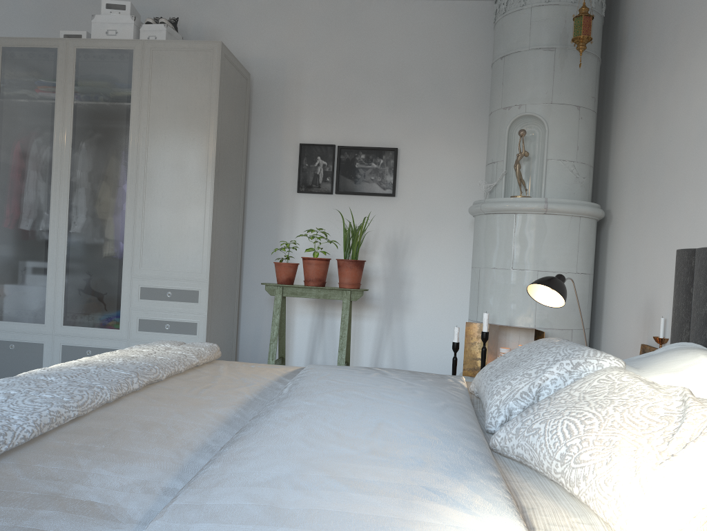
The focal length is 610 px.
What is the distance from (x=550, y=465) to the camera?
113 centimetres

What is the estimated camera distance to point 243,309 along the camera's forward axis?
14.2ft

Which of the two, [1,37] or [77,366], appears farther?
[1,37]

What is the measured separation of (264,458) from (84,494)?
29 centimetres

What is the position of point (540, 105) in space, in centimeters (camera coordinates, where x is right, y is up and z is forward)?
(104, 95, 340)

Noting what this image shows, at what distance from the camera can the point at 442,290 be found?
165 inches

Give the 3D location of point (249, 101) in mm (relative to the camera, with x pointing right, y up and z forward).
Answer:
(-732, 1235, 4314)

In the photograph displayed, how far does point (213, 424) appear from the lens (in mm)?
1361

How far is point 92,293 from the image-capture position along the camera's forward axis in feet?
20.9

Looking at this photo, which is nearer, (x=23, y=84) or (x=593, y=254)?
(x=593, y=254)

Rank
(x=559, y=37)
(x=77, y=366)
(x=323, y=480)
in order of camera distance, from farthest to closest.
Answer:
(x=559, y=37), (x=77, y=366), (x=323, y=480)

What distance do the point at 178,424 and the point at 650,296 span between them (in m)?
2.37

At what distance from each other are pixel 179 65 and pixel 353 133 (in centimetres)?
123

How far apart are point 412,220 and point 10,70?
15.7ft

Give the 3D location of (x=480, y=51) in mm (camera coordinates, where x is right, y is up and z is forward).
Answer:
(861, 1520, 4138)

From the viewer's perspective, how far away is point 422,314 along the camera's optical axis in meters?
4.20

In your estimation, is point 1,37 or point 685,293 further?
point 1,37

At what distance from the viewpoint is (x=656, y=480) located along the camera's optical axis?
3.07 feet

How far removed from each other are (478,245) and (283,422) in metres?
2.58

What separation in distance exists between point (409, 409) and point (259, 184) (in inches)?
126

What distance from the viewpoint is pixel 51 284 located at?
3.70m

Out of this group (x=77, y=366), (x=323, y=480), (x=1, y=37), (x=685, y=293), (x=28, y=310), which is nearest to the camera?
(x=323, y=480)

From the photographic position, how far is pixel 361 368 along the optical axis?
1.93m
